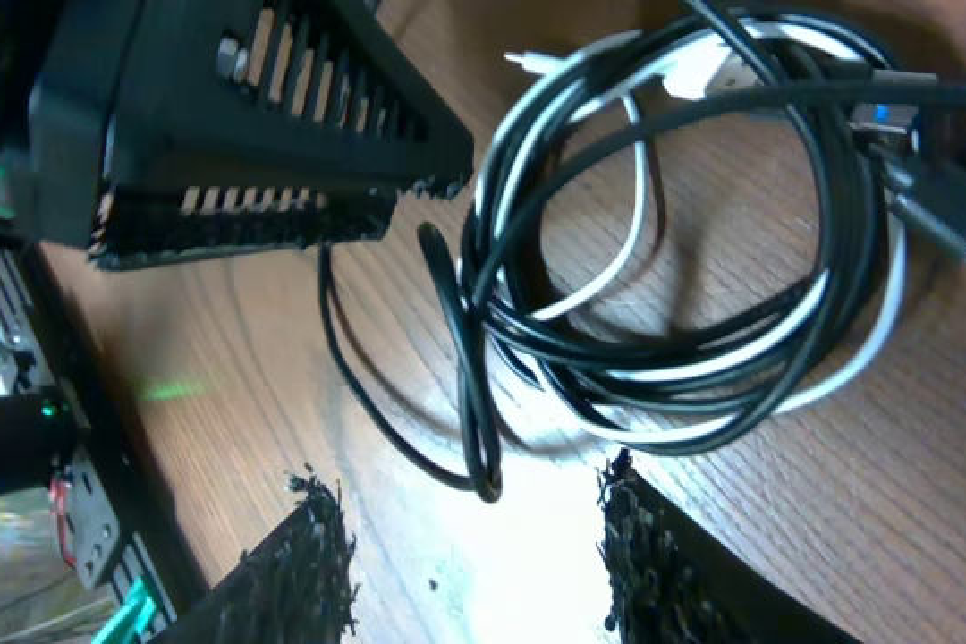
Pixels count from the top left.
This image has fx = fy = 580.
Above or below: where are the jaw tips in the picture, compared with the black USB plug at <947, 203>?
The jaw tips appear below the black USB plug at <947, 203> in the picture.
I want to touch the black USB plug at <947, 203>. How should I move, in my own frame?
Move the gripper 4.0 inches right, 1.7 inches up and 1.9 inches forward.
